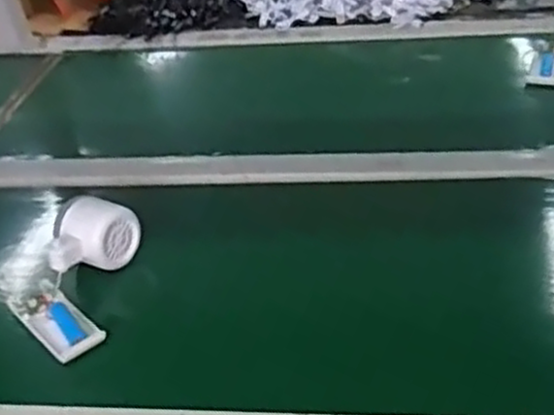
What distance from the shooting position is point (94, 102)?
109.5 centimetres

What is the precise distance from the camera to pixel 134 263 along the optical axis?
679 millimetres

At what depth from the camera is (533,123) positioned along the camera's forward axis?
2.758ft

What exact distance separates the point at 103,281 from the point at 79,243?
0.059m

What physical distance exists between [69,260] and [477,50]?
54.6cm

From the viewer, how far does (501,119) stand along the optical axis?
856 mm

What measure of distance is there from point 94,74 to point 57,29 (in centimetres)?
12.8

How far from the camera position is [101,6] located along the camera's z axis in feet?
3.759

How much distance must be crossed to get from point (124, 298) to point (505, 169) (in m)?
0.392

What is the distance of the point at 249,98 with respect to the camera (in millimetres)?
1083

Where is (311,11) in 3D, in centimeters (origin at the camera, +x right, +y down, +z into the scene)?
(5.3, -27.9, 106.9)

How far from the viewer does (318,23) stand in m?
1.055

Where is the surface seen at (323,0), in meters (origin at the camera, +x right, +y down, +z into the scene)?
(0.068, -0.290, 1.055)

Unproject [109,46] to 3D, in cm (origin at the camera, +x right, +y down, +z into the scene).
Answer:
(-23.4, -22.4, 107.0)

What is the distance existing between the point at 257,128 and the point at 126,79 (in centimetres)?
20.1

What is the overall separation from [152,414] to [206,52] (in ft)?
2.196

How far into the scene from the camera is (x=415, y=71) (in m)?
0.897

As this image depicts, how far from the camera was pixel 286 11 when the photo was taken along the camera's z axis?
3.532 ft
